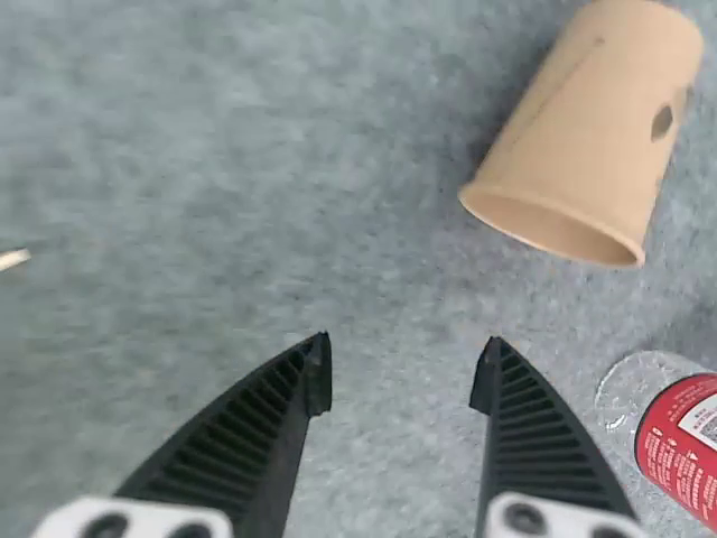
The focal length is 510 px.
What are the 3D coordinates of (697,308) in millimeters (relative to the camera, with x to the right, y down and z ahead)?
(197, 26, 293)

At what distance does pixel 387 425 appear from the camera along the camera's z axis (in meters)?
0.257

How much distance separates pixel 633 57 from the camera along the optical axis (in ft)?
0.576

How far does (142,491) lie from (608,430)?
10.61 inches

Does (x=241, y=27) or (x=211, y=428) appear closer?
(x=211, y=428)

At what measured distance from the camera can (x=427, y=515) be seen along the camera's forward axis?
27.8 cm

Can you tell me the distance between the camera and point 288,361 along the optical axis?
4.65 inches

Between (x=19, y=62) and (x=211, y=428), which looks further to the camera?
(x=19, y=62)

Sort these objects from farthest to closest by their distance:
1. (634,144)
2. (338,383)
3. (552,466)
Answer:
(338,383), (634,144), (552,466)

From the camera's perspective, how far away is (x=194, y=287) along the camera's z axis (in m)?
0.215

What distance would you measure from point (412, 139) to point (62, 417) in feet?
0.628

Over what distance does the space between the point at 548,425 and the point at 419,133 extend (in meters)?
0.152

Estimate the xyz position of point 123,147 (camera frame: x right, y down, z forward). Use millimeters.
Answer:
(-88, -44, 195)

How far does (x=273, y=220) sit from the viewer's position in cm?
21.6

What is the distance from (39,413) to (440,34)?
0.757 feet

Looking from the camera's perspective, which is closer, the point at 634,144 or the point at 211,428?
the point at 211,428

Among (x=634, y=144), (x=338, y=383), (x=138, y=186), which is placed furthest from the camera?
(x=338, y=383)

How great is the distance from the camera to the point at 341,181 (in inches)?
8.62

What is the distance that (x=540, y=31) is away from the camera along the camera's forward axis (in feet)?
0.732

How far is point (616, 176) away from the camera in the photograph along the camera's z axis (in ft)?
0.549

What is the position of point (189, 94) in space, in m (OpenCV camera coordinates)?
(-0.063, -0.065, 0.196)

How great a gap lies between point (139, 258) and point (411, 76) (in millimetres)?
135

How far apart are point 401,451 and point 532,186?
0.514ft
